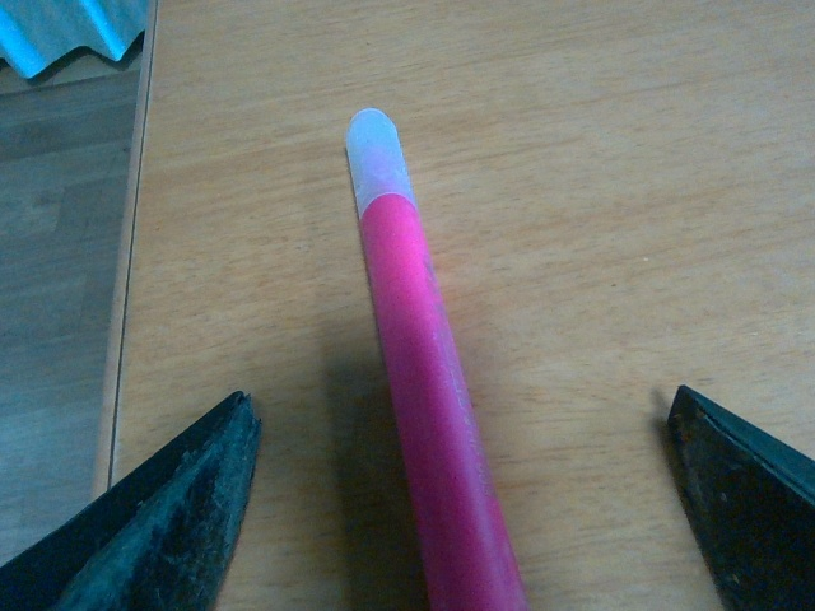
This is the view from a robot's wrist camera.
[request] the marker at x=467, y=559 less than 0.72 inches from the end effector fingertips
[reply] No.
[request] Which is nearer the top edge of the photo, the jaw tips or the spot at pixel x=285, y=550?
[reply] The jaw tips.
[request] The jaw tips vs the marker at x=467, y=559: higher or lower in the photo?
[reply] Higher.
